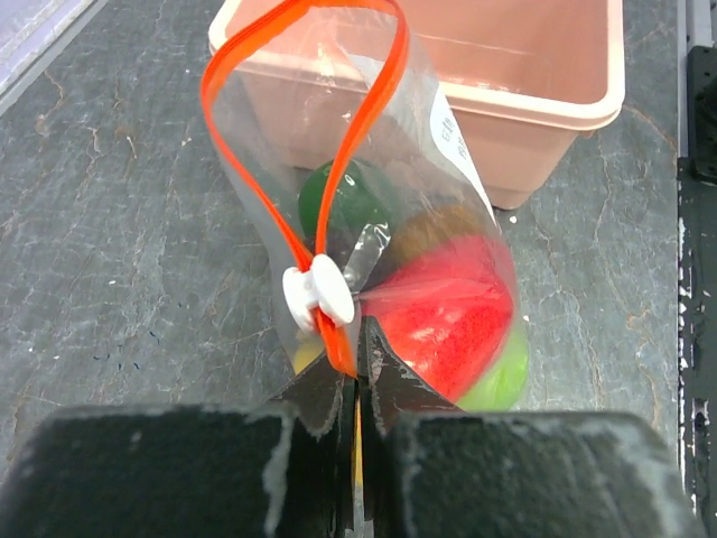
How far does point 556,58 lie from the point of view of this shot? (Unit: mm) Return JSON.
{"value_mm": 414}
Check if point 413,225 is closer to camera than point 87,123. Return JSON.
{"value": true}
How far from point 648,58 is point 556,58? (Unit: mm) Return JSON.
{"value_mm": 186}
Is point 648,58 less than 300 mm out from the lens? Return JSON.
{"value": false}
